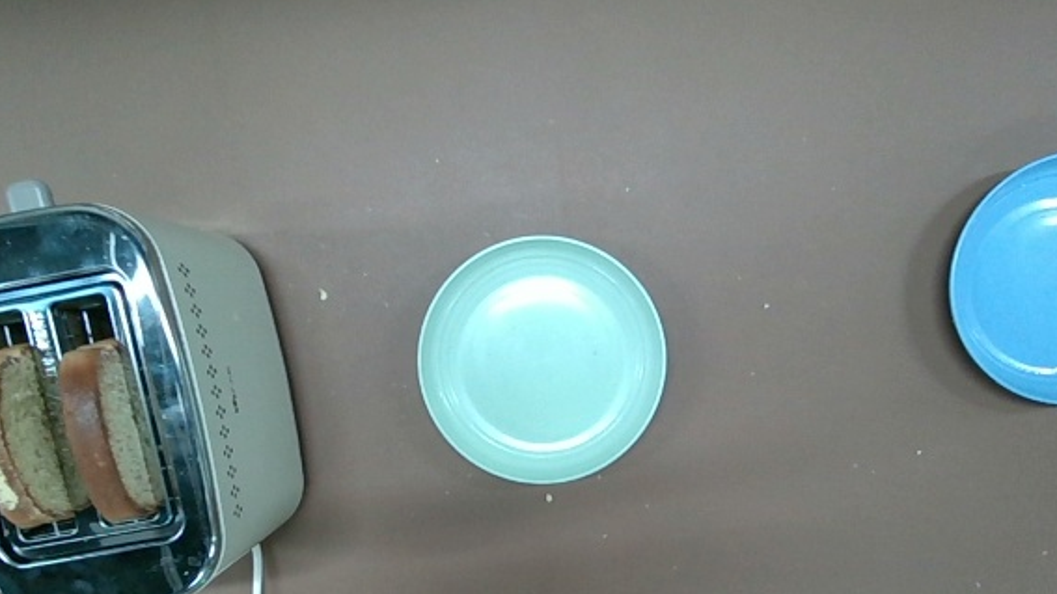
(1) To group a napkin with the toaster, which side of the photo, left or right, should it be placed on?
A) left B) right
Solution: A)
(2) If the toaster were slid sideways to the farther side edge of the photo, which edge would it reach, right or left?
A) right B) left
Solution: A)
(3) Which half of the picture would contain the blue plate seen at (1033, 259), right or left, after a flip that keeps the left and right edges where they are?
A) left B) right
Solution: B)
